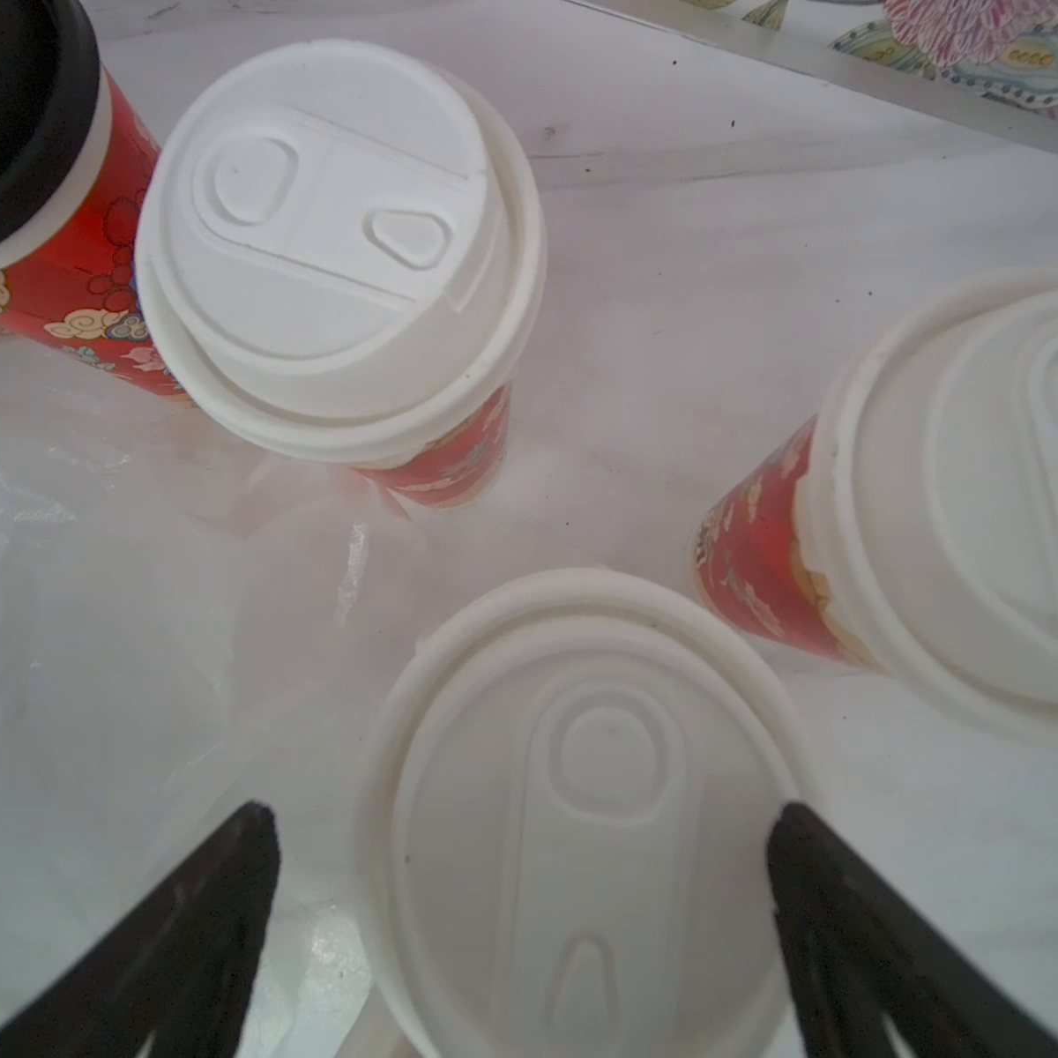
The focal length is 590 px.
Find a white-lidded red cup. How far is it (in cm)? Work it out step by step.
Location: (340, 229)
Endpoints: (151, 186), (532, 321)
Size in the image = √((532 - 151)² + (321 - 186)²) = 404 px
Physical size ≈ 8.1 cm
Distance = focal length × physical size / size in the image = 590 × 8.1 / 404 = 11.8 cm
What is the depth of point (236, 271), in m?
0.12
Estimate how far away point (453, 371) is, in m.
0.12
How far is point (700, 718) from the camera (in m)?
0.10
